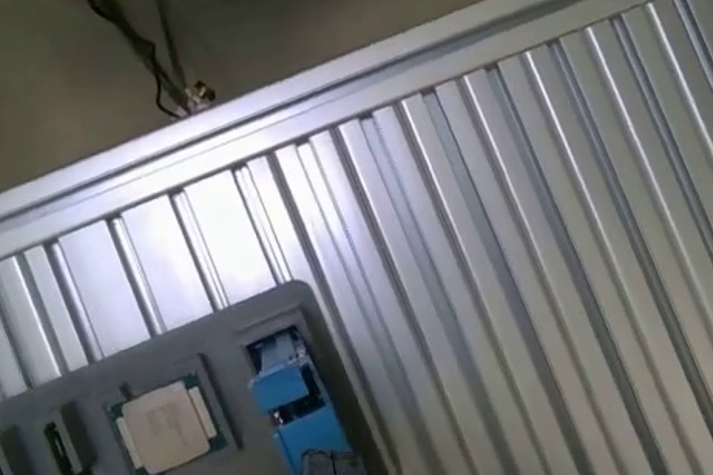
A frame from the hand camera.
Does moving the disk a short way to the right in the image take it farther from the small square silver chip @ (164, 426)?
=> yes
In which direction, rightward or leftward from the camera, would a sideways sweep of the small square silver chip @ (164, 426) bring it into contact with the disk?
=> rightward
